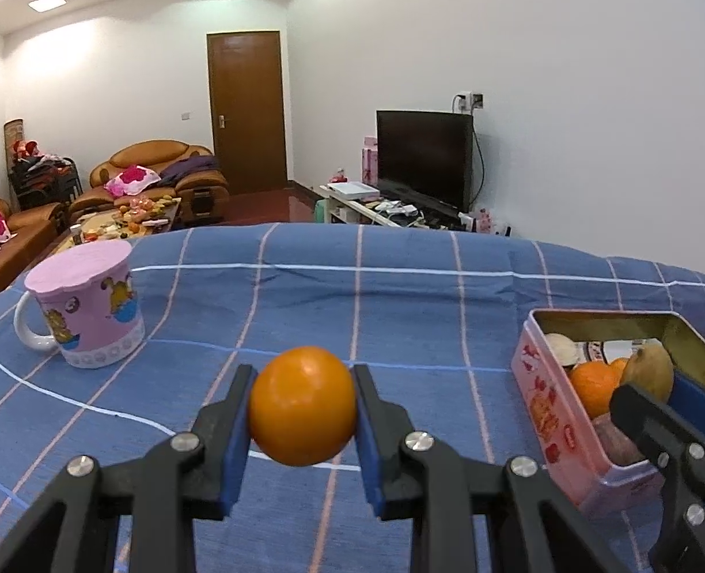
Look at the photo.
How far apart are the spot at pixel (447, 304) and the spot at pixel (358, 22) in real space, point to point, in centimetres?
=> approx 271.2 centimetres
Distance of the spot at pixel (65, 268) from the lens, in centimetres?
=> 21.3 centimetres or so.
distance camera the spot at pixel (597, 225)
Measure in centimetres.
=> About 105.1 centimetres from the camera.
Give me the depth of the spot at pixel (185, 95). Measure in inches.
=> The depth is 129.3 inches.
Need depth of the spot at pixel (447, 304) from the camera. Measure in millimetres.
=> Estimated at 293 millimetres.
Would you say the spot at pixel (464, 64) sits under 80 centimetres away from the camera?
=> no
